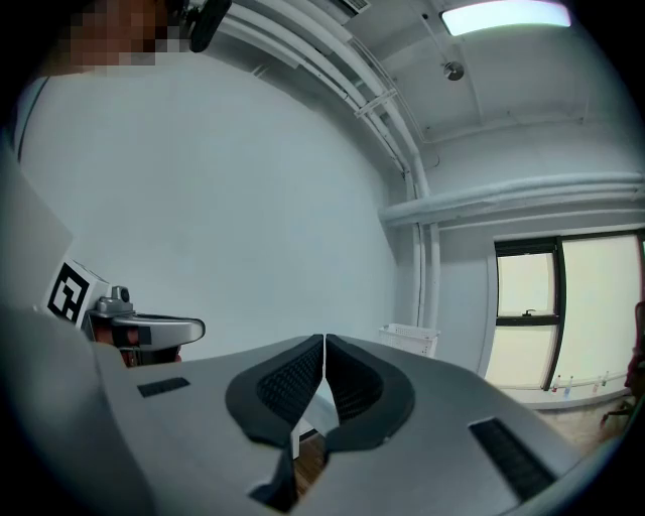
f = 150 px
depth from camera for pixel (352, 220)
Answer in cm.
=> roughly 127.9 centimeters
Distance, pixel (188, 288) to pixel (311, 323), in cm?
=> roughly 70.9 centimeters
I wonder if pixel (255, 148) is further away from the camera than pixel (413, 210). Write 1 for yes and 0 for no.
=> 0
